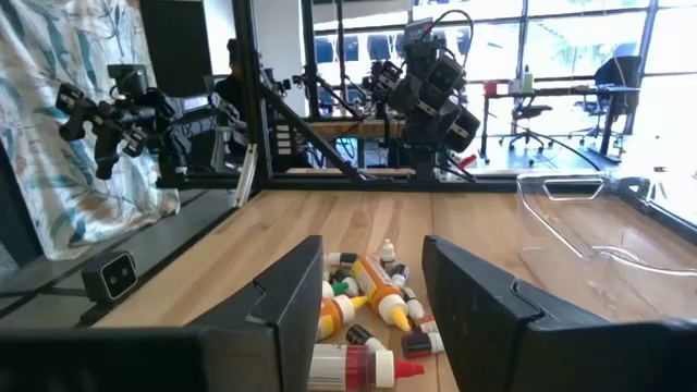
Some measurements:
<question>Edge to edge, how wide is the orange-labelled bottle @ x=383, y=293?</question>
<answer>Around 0.033 meters across.</answer>
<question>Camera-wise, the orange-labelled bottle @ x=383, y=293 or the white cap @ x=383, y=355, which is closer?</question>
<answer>The nearer one is the white cap.</answer>
